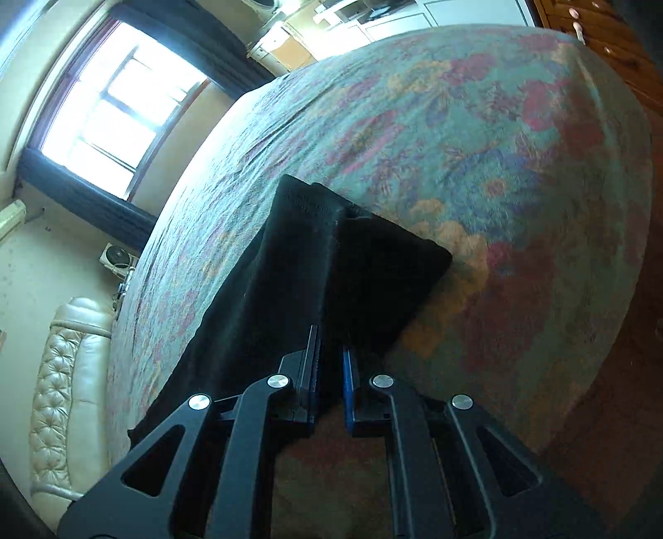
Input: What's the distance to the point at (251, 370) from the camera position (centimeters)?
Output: 16.4
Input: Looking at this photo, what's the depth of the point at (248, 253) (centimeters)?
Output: 23.2
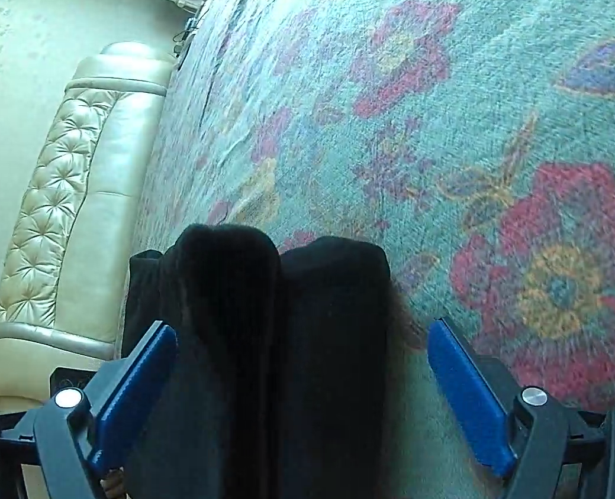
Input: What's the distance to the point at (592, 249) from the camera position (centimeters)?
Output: 7.9
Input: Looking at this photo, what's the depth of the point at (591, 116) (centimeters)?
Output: 7.9
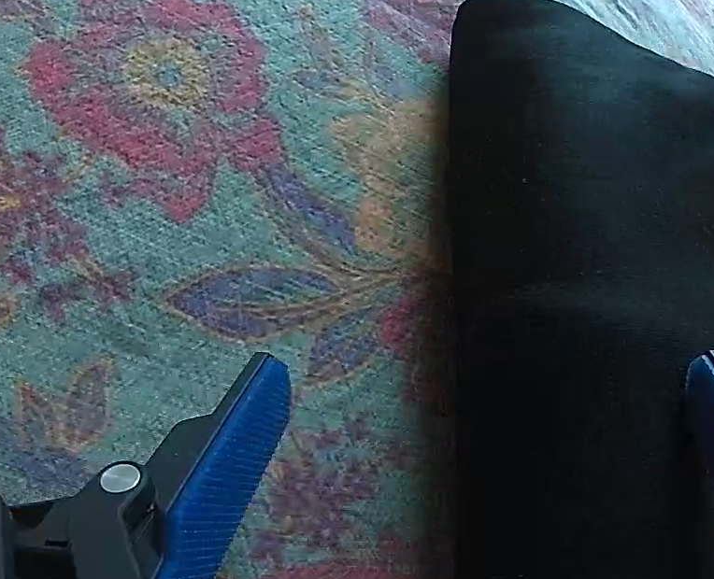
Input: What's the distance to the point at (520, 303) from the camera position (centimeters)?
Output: 13.8
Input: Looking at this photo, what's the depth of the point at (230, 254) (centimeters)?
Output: 14.1
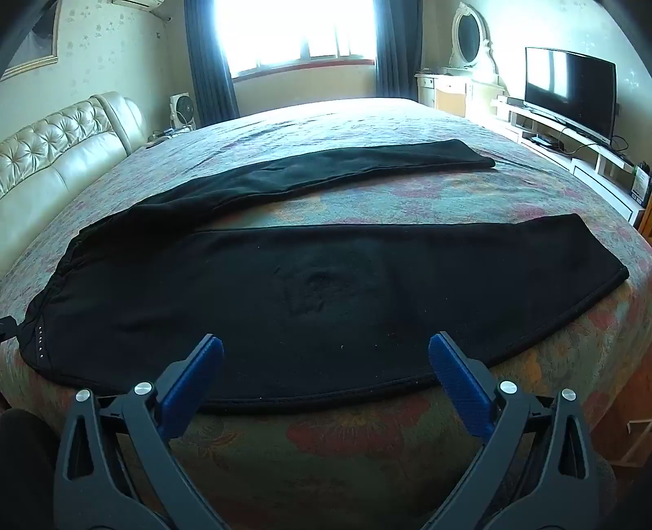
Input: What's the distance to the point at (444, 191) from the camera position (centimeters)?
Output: 29.3
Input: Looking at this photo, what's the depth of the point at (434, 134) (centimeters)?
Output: 52.9
